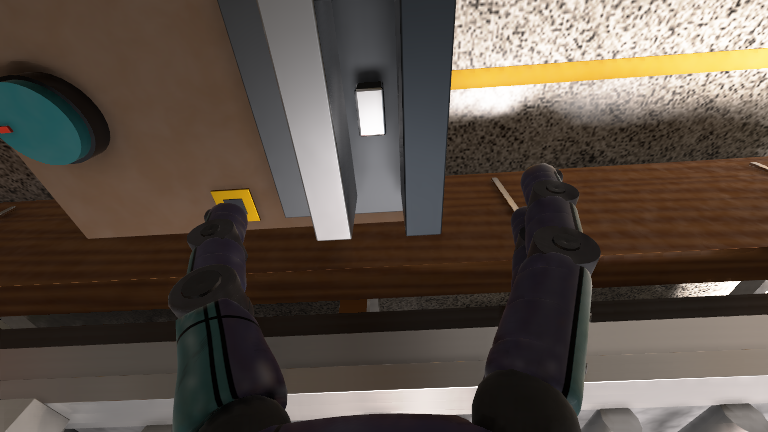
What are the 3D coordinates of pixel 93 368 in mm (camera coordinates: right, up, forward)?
(-647, -340, 643)

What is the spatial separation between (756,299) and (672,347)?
34.8cm

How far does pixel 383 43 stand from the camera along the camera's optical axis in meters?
0.30

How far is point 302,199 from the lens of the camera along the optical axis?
403 millimetres

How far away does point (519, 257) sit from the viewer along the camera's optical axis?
78mm

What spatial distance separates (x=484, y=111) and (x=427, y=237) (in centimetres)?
68.1

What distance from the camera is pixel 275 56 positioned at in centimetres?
22.0

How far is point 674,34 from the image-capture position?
1034 millimetres

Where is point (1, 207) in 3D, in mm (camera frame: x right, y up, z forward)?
(-1477, 33, 1115)

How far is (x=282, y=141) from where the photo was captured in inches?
14.00

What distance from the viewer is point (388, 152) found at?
1.197 feet

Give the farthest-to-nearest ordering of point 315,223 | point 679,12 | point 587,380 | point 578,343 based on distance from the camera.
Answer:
point 679,12 > point 587,380 > point 315,223 > point 578,343

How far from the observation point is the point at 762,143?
49.94 inches

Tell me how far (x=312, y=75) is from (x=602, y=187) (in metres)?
1.07

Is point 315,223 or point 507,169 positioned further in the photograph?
point 507,169

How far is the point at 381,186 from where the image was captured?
1.288 ft

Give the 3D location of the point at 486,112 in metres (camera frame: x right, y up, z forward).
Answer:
(0.420, 0.424, 1.183)

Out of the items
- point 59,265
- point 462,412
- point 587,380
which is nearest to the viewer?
point 587,380

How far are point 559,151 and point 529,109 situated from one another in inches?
10.21

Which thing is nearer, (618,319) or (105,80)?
(105,80)

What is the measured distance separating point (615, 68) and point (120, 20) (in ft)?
4.72

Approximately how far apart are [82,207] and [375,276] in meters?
0.56

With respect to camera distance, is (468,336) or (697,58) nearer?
(468,336)
